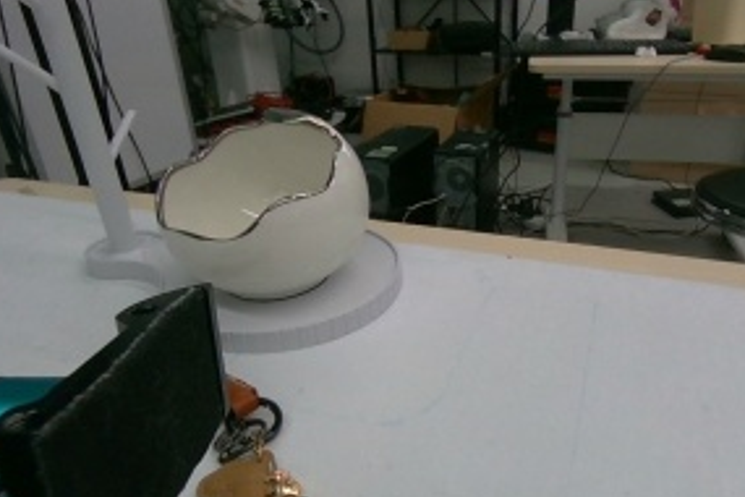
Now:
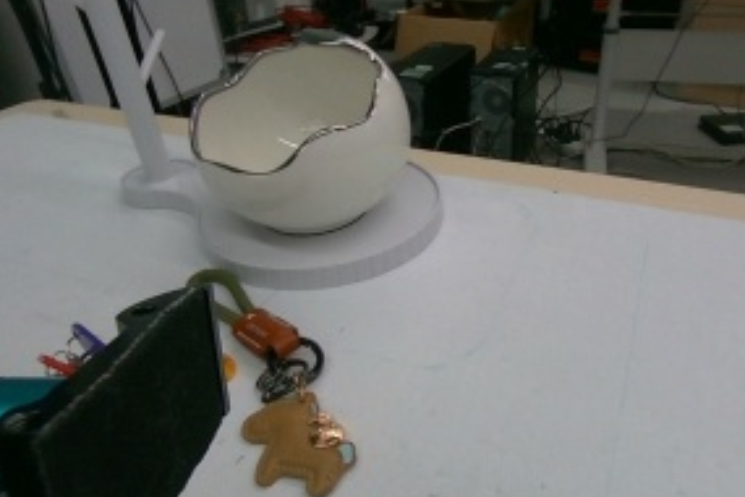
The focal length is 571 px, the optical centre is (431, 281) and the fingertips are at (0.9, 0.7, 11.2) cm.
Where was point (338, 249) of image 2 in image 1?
[299, 313]
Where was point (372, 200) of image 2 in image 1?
[333, 265]
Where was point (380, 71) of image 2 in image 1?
[339, 146]
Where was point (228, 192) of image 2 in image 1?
[192, 259]
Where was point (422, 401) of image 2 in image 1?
[379, 456]
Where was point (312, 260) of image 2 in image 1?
[273, 324]
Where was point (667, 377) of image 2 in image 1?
[617, 426]
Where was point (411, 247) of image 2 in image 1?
[371, 310]
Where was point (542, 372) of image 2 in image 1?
[497, 425]
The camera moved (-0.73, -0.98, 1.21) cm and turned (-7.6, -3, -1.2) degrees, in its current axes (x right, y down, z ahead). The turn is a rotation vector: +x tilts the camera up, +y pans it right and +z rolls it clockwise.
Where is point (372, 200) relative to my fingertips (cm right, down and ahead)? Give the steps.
Match in image 1: (333, 265)
Lens distortion: small
Without the rotation = (333, 265) rotated by (7.6, 3, 1.2) degrees = (364, 187)
Shift in y = 187 - 200 = -13 px
Pixels from centre = 187 - 281 = -94 px
Depth = (focal length * move down - pixels from centre * move ahead) / shift = (571 * (-0.98) - (-94) * 1.21) / (-13) = (-559.58 - (-113.74)) / (-13) = -445.84 / (-13) = 34.3 cm
Right of the camera = (x - centre x) * depth / focal length = (372 - 431) * 34.3 / 571 = -3.5 cm
Down from the camera = (y - centre y) * depth / focal length = (200 - 281) * 34.3 / 571 = -4.9 cm
From the fingertips = (right, down, depth) - fingertips = (-3.5, -4.9, 34.3) - (0.9, 0.7, 11.2) = (-4.4, -5.6, 23.1) cm
Is that point where the fingertips would close? no
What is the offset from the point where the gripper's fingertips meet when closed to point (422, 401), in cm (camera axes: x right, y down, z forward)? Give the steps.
Match in image 1: (379, 456)
Lens distortion: small
Without the rotation = (379, 456) rotated by (7.6, 3, 1.2) degrees = (407, 375)
Shift in y = 375 - 401 = -26 px
Pixels from centre = 375 - 281 = 94 px
Depth = (focal length * move down - pixels from centre * move ahead) / shift = (571 * (-0.98) - 94 * 1.21) / (-26) = (-559.58 - 113.74) / (-26) = -673.32 / (-26) = 25.9 cm
Right of the camera = (x - centre x) * depth / focal length = (422 - 431) * 25.9 / 571 = -0.4 cm
Down from the camera = (y - centre y) * depth / focal length = (401 - 281) * 25.9 / 571 = 5.4 cm
From the fingertips = (right, down, depth) - fingertips = (-0.4, 5.4, 25.9) - (0.9, 0.7, 11.2) = (-1.3, 4.7, 14.7) cm
Is that point where the fingertips would close? no
